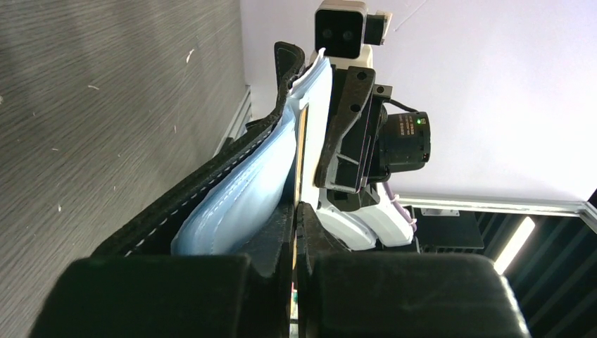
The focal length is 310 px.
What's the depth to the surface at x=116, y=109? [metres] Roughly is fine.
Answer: 0.21 metres.
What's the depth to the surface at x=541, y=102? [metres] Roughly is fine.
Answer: 0.68 metres.
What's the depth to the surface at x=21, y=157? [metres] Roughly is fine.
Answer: 0.14 metres.
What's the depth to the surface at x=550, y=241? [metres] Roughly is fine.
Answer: 2.49 metres.
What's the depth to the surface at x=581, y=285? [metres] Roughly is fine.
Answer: 2.28 metres.
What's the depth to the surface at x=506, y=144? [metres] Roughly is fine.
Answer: 0.74 metres.
